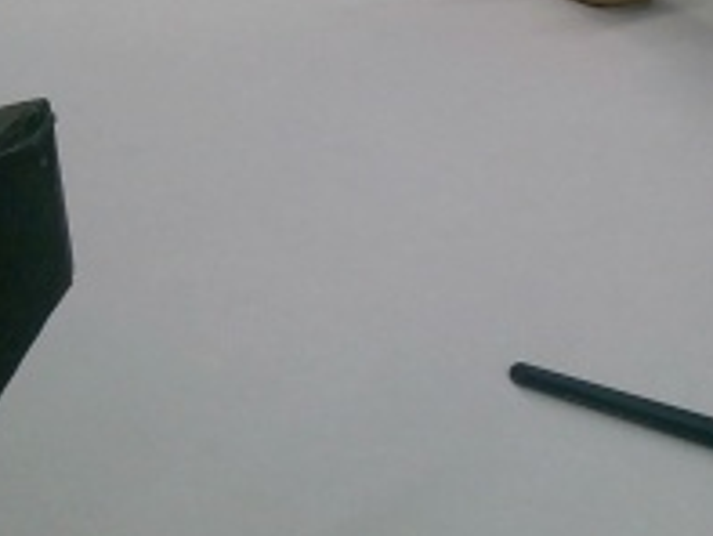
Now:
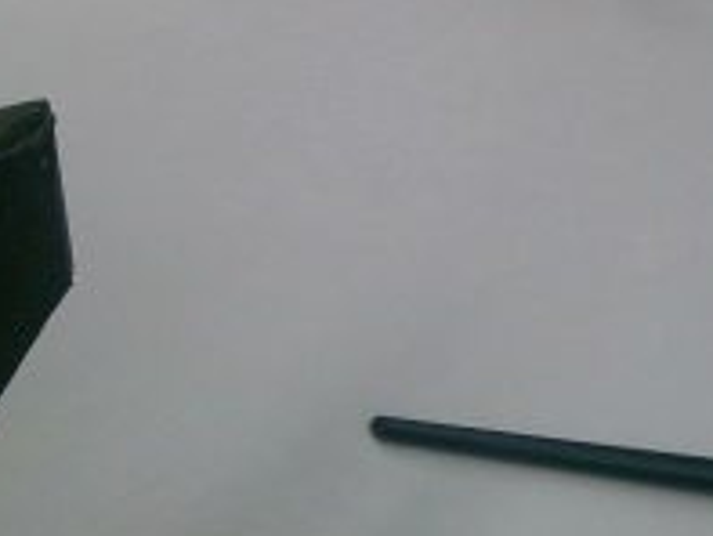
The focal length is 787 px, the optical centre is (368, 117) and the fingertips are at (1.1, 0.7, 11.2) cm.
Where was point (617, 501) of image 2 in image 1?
out of view
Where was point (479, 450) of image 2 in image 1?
[610, 408]
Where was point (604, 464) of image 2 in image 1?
out of view
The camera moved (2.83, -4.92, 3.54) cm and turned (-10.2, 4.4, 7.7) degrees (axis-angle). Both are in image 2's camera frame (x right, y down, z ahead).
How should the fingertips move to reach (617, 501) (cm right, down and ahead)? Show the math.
Match in image 1: out of view, so can't triangulate
Depth ≈ 18.5 cm
Right of the camera = (x - centre x) · depth / focal length = (617 - 368) · 18.5 / 787 = 5.9 cm
Down from the camera = (y - centre y) · depth / focal length = (501 - 117) · 18.5 / 787 = 9.0 cm
From the fingertips = (right, down, depth) - fingertips = (5.9, 9.0, 18.5) - (1.1, 0.7, 11.2) = (4.8, 8.3, 7.3) cm
Between the fingers? no
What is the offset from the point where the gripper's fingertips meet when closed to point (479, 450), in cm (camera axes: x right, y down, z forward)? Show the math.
Match in image 1: (610, 408)
Lens distortion: small
Without the rotation = (610, 408) rotated by (10.2, -4.4, -7.7) degrees = (561, 225)
Disparity in y = 225 - 450 = -225 px
Pixels from centre = 225 - 117 = 108 px
Depth = (focal length · move down - pixels from centre · move ahead) / disparity = (787 · (-4.92) - 108 · 3.54) / (-225) = (-3872.04 - 382.32) / (-225) = -4254.36 / (-225) = 18.9 cm
Right of the camera = (x - centre x) · depth / focal length = (479 - 368) · 18.9 / 787 = 2.7 cm
Down from the camera = (y - centre y) · depth / focal length = (450 - 117) · 18.9 / 787 = 8.0 cm
From the fingertips = (right, down, depth) - fingertips = (2.7, 8.0, 18.9) - (1.1, 0.7, 11.2) = (1.6, 7.3, 7.7) cm
Between the fingers? no
